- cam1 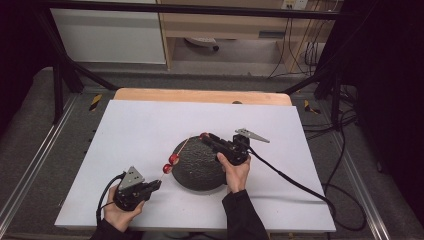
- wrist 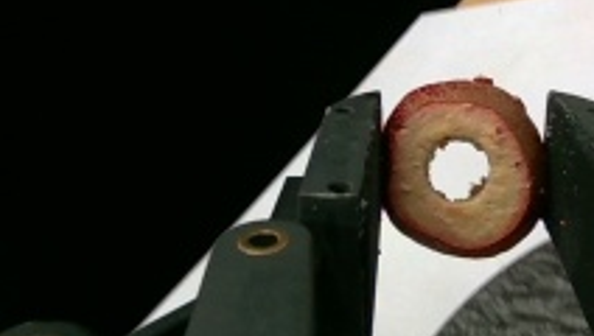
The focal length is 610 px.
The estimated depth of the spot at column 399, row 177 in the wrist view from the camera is 90 millimeters.
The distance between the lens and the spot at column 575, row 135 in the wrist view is 81 millimeters.
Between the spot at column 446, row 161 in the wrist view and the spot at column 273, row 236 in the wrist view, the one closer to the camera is the spot at column 273, row 236 in the wrist view.
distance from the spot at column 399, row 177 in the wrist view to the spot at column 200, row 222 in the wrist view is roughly 1287 millimeters
